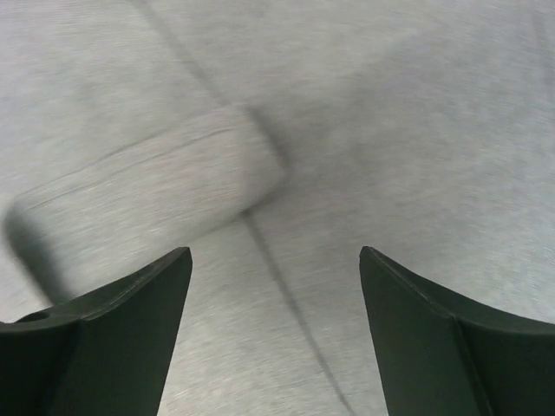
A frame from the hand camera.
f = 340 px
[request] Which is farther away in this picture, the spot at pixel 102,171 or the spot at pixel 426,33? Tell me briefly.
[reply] That would be the spot at pixel 102,171.
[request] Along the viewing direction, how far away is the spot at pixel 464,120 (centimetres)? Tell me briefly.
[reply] About 16.2 centimeters from the camera.
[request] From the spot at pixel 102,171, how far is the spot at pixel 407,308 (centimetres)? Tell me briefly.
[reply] It's about 18.4 centimeters.
